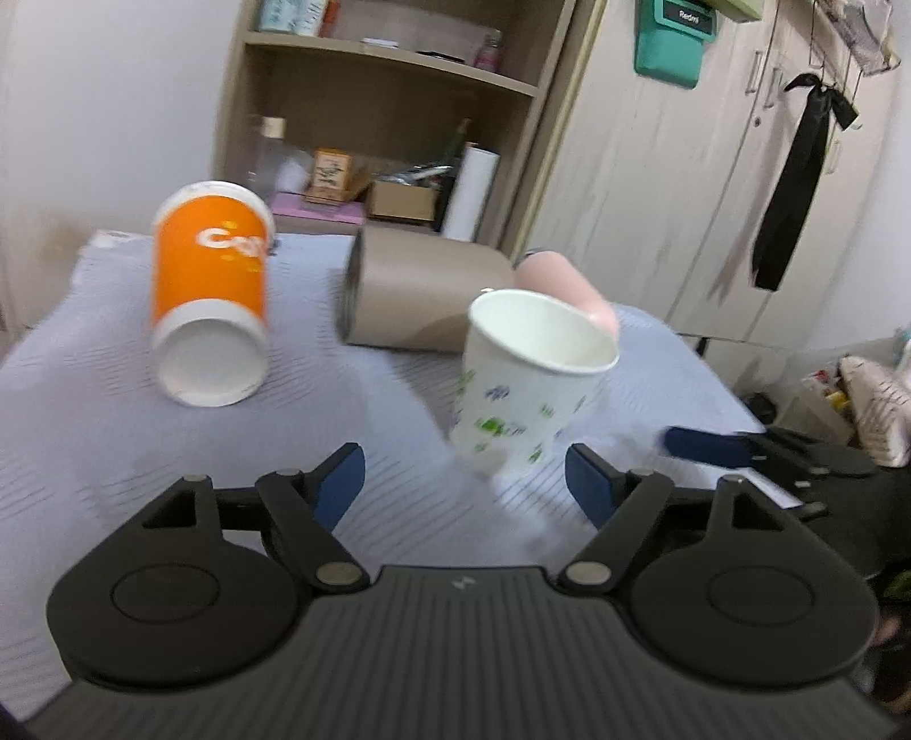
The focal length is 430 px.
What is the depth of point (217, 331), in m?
0.166
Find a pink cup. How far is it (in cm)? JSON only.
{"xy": [548, 273], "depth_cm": 33.4}
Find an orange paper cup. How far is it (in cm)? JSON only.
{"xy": [213, 229], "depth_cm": 19.8}
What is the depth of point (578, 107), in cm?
54.0
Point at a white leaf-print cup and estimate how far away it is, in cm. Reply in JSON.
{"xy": [533, 363], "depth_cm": 16.1}
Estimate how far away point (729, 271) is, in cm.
79.2
